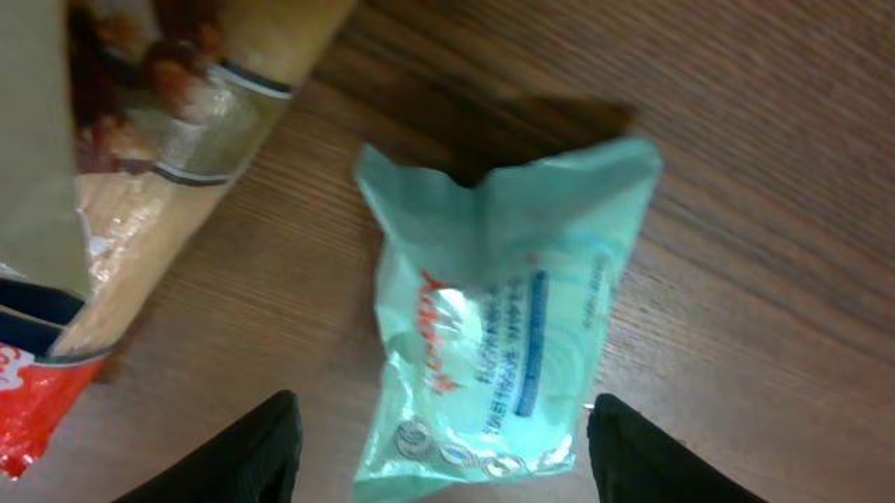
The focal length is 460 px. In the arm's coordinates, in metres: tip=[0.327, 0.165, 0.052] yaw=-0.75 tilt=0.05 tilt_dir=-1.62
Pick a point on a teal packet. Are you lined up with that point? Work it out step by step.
Teal packet: at (505, 259)
Where the gripper would land: (440, 349)
Gap right in the image ~ 0.016 m
Gap up in the image ~ 0.021 m
Image right, in the arm's axes = (cos(yaw), sin(yaw)) = (cos(-0.75), sin(-0.75)) = (0.732, -0.682)
Image up, in the arm's axes = (-sin(yaw), cos(yaw)) = (0.682, 0.732)
Move = gap right * image right + gap up * image up = 0.016 * (0.732, -0.682) + 0.021 * (0.682, 0.732) = (0.026, 0.004) m
Target = tip + move = (0.327, 0.165) + (0.026, 0.004) = (0.353, 0.169) m
Distance to move = sqrt(0.026**2 + 0.004**2) = 0.026 m
Lined up (within 0.02 m)? 0.026 >= 0.02, so no
